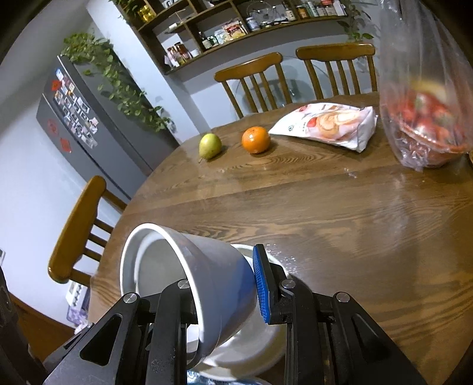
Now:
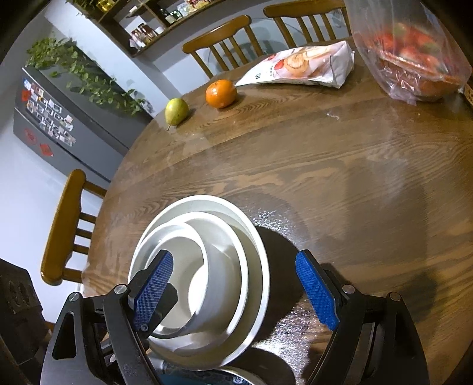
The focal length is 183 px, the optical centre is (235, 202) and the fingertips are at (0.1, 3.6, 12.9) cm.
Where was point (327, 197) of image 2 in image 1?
[339, 251]
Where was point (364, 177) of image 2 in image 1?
[370, 236]
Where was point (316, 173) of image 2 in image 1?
[332, 230]
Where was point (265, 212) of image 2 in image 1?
[289, 258]
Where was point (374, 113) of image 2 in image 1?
[386, 179]
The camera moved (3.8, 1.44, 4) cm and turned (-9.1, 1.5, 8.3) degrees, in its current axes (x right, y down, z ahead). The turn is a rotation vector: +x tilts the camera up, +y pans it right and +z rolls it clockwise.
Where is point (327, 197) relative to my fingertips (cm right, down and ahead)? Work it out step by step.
Same point in image 1: (339, 251)
Lens distortion: too large to triangulate
Depth ≈ 15.3 cm
Right of the camera ≈ 8.5 cm
Down from the camera ≈ -0.4 cm
Offset = (right, down, depth) - fingertips = (8.5, -0.4, 15.3) - (0.1, 3.6, 12.9) = (8.4, -4.0, 2.4) cm
Between the fingers? no
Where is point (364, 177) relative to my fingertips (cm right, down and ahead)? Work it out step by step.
Same point in image 1: (370, 236)
Lens distortion: too large to triangulate
Depth ≈ 14.1 cm
Right of the camera ≈ 12.3 cm
Down from the camera ≈ -2.4 cm
Offset = (right, down, depth) - fingertips = (12.3, -2.4, 14.1) - (0.1, 3.6, 12.9) = (12.2, -6.0, 1.2) cm
Between the fingers? no
